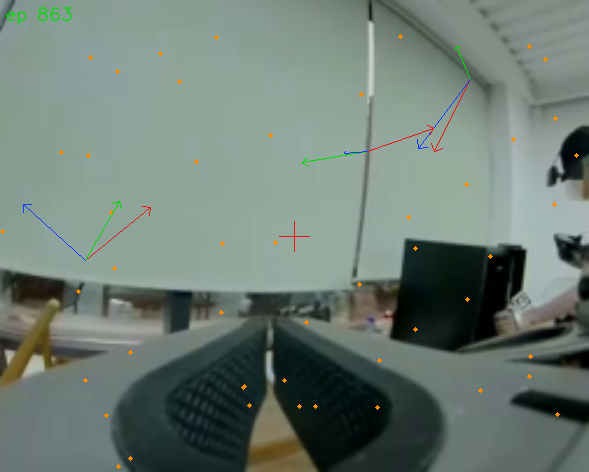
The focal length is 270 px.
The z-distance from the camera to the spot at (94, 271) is 31 in.
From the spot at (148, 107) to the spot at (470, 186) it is 96 in.
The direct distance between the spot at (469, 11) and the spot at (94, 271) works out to 118 in.
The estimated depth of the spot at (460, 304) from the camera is 38 in.
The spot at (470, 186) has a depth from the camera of 84 in.
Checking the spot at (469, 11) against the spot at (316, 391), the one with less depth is the spot at (316, 391).
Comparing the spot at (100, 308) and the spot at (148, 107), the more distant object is the spot at (100, 308).
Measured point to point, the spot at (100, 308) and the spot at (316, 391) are 56 in apart.
